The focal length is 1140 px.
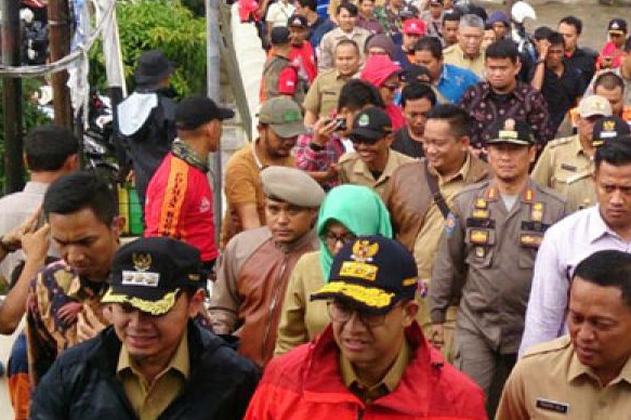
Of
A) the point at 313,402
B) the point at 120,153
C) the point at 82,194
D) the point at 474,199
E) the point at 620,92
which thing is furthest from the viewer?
the point at 120,153

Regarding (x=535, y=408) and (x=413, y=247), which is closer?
(x=535, y=408)

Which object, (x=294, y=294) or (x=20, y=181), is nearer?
(x=294, y=294)

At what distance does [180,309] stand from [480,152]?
4562 mm

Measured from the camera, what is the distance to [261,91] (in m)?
11.3

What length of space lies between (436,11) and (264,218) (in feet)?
39.4

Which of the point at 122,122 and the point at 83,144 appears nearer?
the point at 122,122

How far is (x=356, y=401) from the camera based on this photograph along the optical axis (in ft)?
10.1

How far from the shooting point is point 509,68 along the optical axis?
7.97 metres

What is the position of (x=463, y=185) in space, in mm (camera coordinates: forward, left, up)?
(6197, -809, 133)

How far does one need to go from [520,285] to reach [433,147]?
1.12m

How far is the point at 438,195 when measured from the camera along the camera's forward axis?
6.14 metres

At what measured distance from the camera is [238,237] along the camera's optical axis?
16.2 ft

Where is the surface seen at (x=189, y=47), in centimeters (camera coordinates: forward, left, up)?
(1706, 185, 240)

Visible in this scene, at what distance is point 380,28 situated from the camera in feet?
45.0

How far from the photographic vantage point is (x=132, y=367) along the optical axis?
132 inches

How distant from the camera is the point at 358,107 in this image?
24.4ft

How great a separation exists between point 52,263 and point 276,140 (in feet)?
7.15

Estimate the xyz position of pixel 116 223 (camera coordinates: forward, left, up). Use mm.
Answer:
(4074, 701, -48)

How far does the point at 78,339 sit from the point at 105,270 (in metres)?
0.27

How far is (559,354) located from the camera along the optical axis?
355 cm

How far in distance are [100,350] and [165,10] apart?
15131 millimetres

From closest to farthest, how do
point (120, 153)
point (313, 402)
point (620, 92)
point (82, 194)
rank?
point (313, 402)
point (82, 194)
point (620, 92)
point (120, 153)
